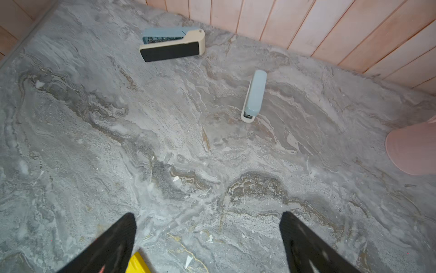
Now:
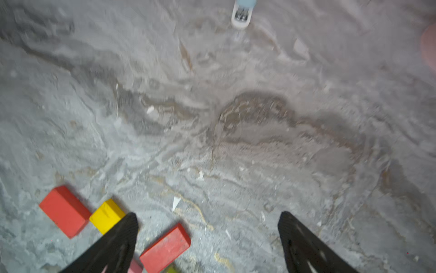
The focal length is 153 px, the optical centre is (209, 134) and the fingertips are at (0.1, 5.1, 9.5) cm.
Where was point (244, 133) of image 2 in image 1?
[246, 206]
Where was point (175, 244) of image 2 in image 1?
out of view
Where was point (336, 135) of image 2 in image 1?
[320, 214]
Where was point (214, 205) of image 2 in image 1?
[220, 267]
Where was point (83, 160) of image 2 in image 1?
[120, 215]
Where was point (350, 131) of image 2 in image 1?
[331, 212]
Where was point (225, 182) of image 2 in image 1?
[229, 247]
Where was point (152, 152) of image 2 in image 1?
[174, 214]
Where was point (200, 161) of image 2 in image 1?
[210, 226]
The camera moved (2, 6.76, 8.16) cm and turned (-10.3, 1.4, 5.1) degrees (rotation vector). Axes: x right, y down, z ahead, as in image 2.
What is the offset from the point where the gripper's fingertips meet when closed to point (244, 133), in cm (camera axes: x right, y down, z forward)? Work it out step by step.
In image 1: (246, 206)
Lens distortion: small, but non-square pixels can throw off triangulation
Depth by eye ≈ 22.9 cm
Right of the camera = (x - centre x) * depth / focal length = (244 - 209) * 22.9 / 153 = 5.2 cm
Down from the camera = (y - centre y) * depth / focal length = (133 - 134) * 22.9 / 153 = -0.1 cm
Offset = (right, down, depth) - fingertips = (5.2, -0.1, 22.9) - (0.1, 5.1, 9.5) = (5.1, -5.2, 13.4) cm
Is that point where the fingertips would close? no
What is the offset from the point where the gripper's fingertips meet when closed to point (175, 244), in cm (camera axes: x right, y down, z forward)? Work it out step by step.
In image 1: out of view, so can't triangulate
Depth by eye ≈ 19.9 cm
Right of the camera ≈ -4.4 cm
Down from the camera ≈ 13.4 cm
Offset = (right, down, depth) - fingertips = (-4.4, 13.4, 19.9) - (0.1, 5.1, 9.5) = (-4.5, 8.3, 10.4) cm
Is that point where the fingertips would close? no
